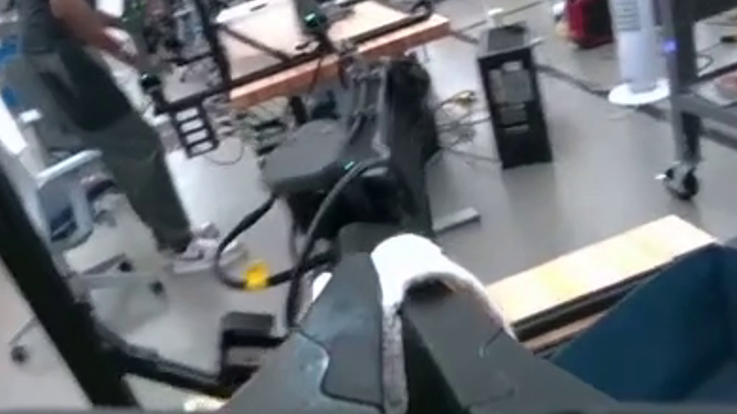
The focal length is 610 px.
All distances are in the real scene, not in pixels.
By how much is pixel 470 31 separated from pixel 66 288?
4.69 metres

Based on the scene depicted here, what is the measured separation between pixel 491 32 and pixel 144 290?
2.07 m

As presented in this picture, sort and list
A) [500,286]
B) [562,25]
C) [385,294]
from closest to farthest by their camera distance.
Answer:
1. [385,294]
2. [500,286]
3. [562,25]

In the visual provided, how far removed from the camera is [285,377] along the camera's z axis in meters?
0.07

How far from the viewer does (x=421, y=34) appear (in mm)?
2173

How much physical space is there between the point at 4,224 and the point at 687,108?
204.4 cm

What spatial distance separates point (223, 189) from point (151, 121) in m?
0.96

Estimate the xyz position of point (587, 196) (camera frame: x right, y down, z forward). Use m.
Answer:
(0.852, -0.044, 2.484)

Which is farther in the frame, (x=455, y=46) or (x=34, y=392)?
(x=455, y=46)

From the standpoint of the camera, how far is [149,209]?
263.0 cm

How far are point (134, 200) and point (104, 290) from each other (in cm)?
58.5

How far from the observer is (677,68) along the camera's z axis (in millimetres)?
2018

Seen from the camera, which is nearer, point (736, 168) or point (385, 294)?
point (385, 294)

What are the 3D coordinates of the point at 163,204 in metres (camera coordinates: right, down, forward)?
(-0.909, -0.013, 2.634)

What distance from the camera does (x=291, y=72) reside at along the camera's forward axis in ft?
6.91

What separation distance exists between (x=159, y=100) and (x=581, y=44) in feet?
9.62

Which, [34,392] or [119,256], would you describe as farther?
[119,256]

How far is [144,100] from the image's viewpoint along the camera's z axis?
249.9cm

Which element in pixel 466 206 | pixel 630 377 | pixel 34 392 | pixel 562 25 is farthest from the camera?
pixel 562 25

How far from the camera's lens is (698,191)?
90.22 inches

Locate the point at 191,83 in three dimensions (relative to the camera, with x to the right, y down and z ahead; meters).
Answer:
(-0.705, -0.490, 2.359)

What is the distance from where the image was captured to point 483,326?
0.08 m

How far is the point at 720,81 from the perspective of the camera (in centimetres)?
190.8
